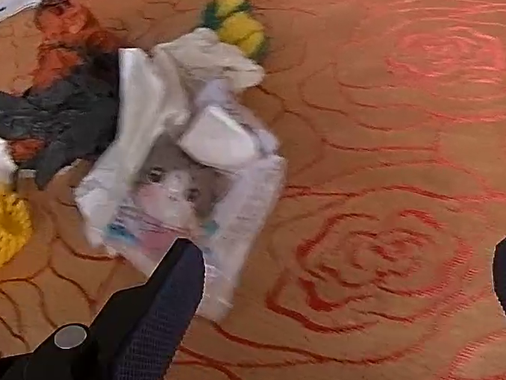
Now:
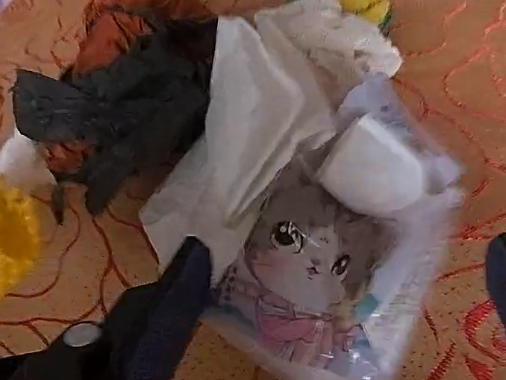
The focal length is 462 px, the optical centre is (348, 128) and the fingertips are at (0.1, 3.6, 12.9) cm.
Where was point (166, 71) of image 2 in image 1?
[87, 90]
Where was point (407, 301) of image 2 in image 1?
[243, 230]
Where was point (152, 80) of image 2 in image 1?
[78, 96]
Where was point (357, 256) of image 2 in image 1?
[203, 192]
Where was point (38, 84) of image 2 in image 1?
[3, 100]
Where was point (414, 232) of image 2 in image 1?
[245, 181]
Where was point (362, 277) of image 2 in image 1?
[207, 207]
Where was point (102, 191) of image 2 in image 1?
[46, 174]
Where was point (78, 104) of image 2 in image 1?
[30, 112]
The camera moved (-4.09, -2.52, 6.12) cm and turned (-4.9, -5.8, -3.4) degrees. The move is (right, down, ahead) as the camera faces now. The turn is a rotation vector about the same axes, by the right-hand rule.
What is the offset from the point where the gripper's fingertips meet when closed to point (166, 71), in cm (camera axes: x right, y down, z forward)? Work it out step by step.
In image 1: (87, 90)
Lens distortion: too large to triangulate
Estimated depth ≈ 15.0 cm
Right of the camera ≈ -6.3 cm
Down from the camera ≈ -2.0 cm
Offset = (right, down, depth) - fingertips = (-6.3, -2.0, 15.0) - (0.1, 3.6, 12.9) = (-6.4, -5.6, 2.1) cm
Is that point where the fingertips would close? no
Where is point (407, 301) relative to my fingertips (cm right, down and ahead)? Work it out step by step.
In image 1: (243, 230)
Lens distortion: noticeable, but triangulation still works here
With the camera's turn undone = (243, 230) rotated by (4.9, 5.8, 3.4) degrees = (288, 183)
Disparity in x = 288 - 407 = -119 px
Pixels from centre = 288 - 348 = -60 px
Depth = (focal length × move right - pixels from centre × move ahead) / disparity = (462 × (-4.09) - (-60) × 6.12) / (-119) = (-1889.58 - (-367.2)) / (-119) = -1522.38 / (-119) = 12.8 cm
Right of the camera ≈ 1.7 cm
Down from the camera ≈ 5.1 cm
Offset = (right, down, depth) - fingertips = (1.7, 5.1, 12.8) - (0.1, 3.6, 12.9) = (1.6, 1.5, -0.1) cm
Is that point where the fingertips would close? maybe
